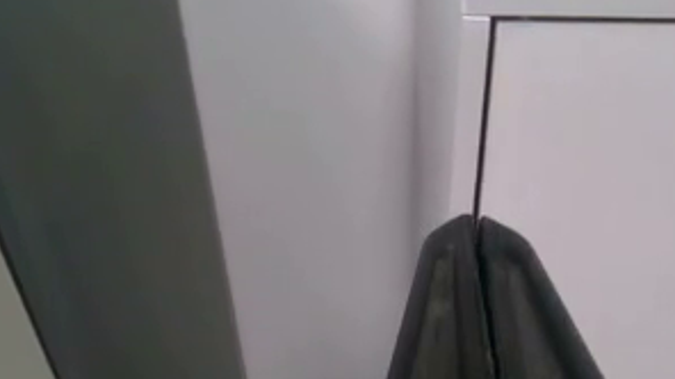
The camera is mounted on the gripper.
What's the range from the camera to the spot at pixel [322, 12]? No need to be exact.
Maybe 52 cm.
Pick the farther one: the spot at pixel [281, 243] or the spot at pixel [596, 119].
Looks like the spot at pixel [281, 243].
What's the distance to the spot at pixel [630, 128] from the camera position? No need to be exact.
Looks like 26 cm.
